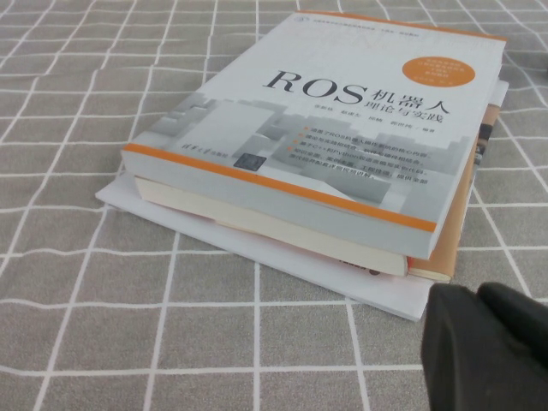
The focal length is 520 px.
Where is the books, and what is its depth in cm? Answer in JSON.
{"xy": [326, 145], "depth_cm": 29.6}
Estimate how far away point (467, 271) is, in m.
0.283
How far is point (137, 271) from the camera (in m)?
0.293
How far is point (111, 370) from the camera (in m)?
0.246
